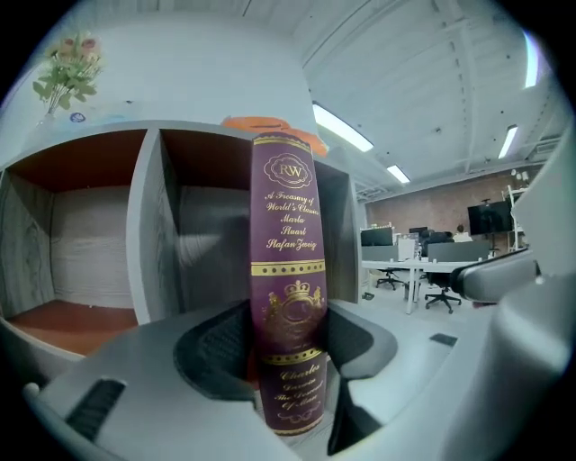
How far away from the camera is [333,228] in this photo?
23.2 centimetres

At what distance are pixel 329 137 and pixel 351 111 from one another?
592mm

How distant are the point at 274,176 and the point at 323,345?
11.2 cm

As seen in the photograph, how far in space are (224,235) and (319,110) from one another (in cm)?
161.0

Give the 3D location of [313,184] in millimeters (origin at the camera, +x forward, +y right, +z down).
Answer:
(93, 18, -34)

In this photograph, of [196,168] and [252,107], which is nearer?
[196,168]

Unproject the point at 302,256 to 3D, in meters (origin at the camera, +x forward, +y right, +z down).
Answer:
(0.074, 0.008, 0.014)

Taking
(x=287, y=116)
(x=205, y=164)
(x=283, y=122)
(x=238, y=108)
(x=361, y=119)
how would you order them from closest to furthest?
(x=205, y=164)
(x=283, y=122)
(x=238, y=108)
(x=287, y=116)
(x=361, y=119)

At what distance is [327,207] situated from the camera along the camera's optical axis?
24.2 cm

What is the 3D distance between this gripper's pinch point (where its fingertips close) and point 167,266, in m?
0.149

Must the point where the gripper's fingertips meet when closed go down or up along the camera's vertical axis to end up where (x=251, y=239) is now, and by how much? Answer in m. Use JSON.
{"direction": "up", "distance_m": 0.049}

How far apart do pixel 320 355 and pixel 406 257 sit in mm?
2443

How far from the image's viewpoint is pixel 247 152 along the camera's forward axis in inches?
5.40

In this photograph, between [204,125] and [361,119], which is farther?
[361,119]

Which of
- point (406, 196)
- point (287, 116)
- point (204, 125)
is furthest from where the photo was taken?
point (406, 196)

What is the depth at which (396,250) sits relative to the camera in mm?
1778

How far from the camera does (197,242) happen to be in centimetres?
19.1

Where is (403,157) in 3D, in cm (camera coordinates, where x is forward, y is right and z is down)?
(237.4, 270.7, -174.3)

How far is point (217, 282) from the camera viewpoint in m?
0.200

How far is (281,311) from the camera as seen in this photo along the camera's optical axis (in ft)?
0.214

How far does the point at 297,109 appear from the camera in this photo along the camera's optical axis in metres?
0.349

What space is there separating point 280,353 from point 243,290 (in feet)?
0.580

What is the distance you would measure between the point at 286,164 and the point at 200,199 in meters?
0.185

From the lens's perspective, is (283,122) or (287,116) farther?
(287,116)

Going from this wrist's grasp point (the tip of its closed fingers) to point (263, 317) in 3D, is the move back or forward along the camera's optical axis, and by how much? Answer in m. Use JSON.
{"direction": "back", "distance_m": 0.045}

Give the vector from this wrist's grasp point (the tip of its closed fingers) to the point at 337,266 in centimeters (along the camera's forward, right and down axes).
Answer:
(11.6, 7.8, 0.7)

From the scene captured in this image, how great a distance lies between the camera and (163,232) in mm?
118
